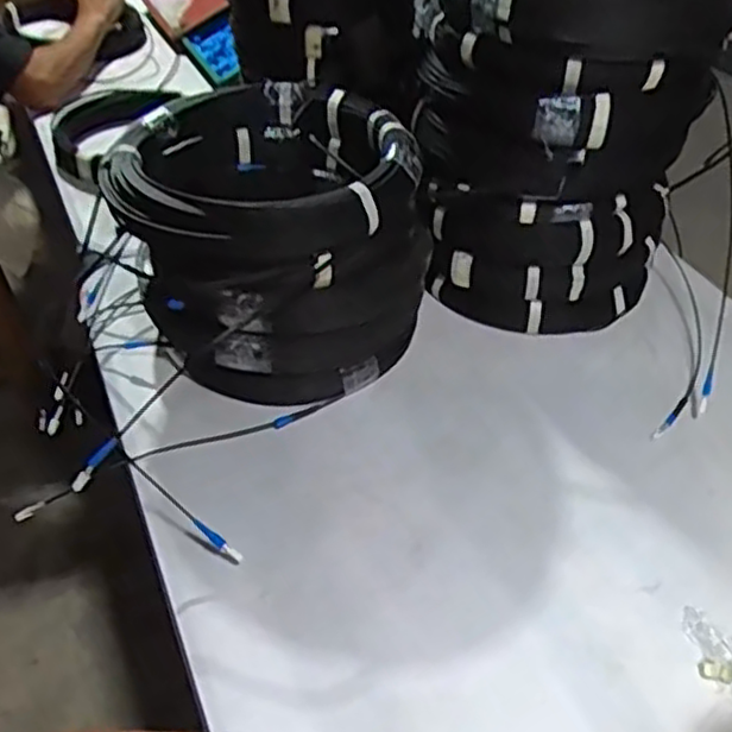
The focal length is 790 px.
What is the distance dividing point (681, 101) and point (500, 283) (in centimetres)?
26.0

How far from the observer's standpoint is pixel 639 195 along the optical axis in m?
0.85

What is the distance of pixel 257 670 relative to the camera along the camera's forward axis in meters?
0.62

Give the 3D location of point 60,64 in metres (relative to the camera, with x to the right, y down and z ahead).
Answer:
(-0.498, -0.490, 1.328)

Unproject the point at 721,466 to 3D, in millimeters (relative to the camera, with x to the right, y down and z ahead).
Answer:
(353, 100, 767)

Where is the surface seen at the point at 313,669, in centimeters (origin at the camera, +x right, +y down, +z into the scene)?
(-4.2, 23.9, 61.6)

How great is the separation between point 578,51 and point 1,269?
4.387 ft

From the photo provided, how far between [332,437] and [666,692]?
1.230ft

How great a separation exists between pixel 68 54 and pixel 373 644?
3.714 ft

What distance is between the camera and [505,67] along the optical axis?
0.75 m

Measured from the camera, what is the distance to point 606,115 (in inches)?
29.47

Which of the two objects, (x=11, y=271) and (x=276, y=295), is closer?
(x=276, y=295)

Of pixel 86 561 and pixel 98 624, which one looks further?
pixel 86 561

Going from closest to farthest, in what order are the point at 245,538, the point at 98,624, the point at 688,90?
the point at 245,538 < the point at 688,90 < the point at 98,624

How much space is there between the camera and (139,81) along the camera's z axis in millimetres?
1538

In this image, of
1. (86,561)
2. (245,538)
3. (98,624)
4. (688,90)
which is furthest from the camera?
(86,561)

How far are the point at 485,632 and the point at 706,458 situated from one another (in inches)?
12.10

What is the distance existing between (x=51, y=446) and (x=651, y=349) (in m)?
1.27

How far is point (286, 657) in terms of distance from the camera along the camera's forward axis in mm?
624

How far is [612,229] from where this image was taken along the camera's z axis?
0.85 metres

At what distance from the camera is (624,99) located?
0.75 metres

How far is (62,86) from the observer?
4.386 ft
